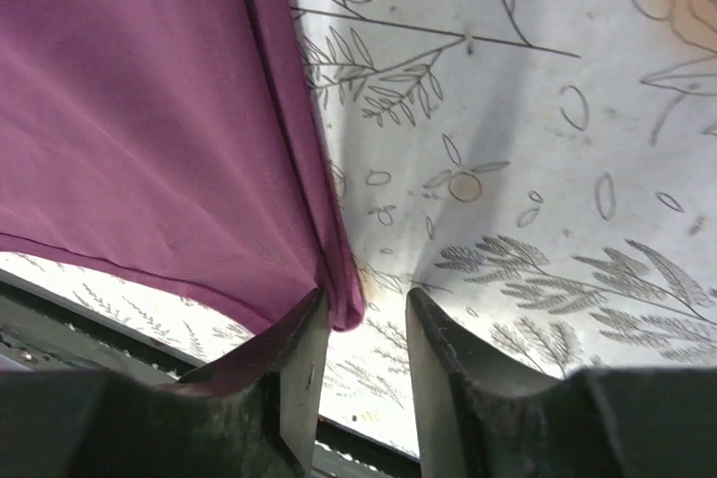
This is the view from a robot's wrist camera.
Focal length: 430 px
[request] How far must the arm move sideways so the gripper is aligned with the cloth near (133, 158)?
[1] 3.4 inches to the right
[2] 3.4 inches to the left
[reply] [2]
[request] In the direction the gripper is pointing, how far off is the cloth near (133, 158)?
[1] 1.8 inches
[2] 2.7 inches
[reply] [1]
